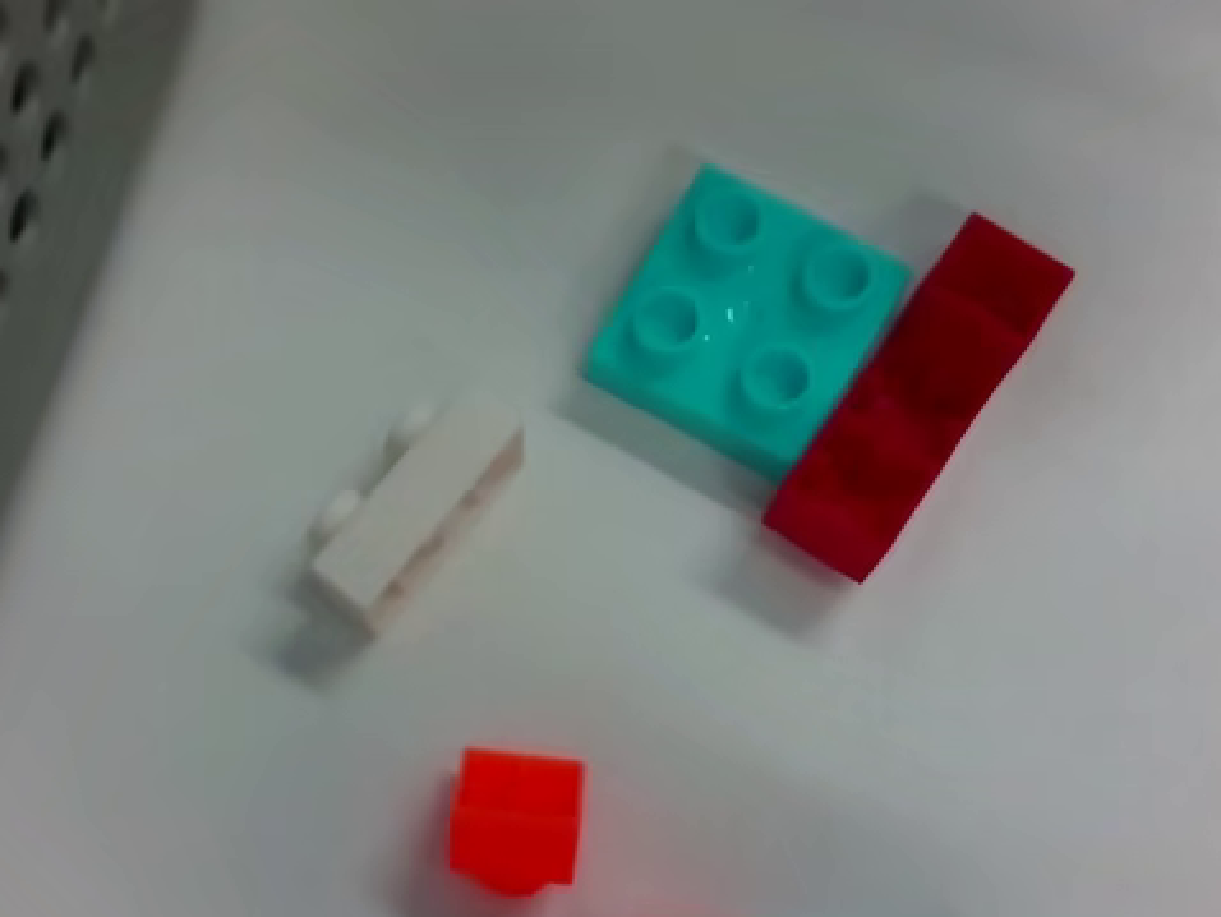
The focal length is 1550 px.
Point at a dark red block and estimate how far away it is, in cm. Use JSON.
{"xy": [918, 397], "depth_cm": 19.9}
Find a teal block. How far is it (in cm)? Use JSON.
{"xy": [747, 320], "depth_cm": 20.1}
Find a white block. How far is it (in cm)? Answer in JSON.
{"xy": [422, 522], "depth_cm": 19.4}
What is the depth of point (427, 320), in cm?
21.4
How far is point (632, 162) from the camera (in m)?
0.217
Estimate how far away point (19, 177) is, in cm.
17.3
